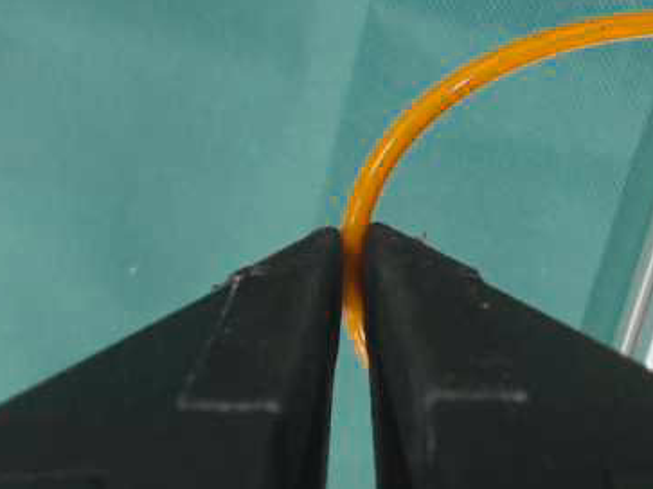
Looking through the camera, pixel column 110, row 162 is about 30.6cm away.
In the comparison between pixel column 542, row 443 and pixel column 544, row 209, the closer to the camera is pixel column 542, row 443.
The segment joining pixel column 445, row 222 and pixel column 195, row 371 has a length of 22.0cm.
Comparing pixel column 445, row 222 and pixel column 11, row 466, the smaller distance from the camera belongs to pixel column 11, row 466.
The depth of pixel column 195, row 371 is 9.3cm.
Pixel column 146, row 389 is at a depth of 8.9cm.
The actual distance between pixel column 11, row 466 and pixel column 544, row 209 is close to 24.4cm.
